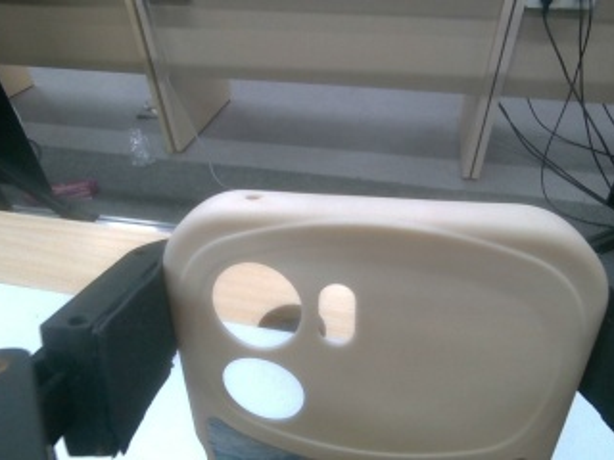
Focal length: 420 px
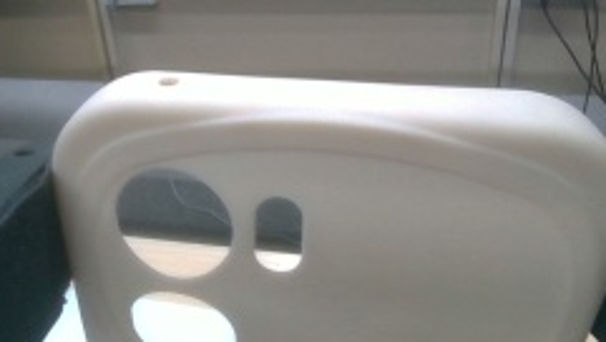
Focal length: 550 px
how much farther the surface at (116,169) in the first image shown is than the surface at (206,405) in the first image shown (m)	1.59
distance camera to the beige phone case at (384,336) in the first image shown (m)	0.08
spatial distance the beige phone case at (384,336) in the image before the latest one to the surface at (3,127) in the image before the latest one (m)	1.49
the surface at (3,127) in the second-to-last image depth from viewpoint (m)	1.23
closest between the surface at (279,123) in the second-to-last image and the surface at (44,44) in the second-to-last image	surface at (44,44) in the second-to-last image
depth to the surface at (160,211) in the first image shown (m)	1.47
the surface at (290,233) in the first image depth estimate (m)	0.07
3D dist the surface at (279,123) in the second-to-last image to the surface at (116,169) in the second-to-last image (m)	0.74
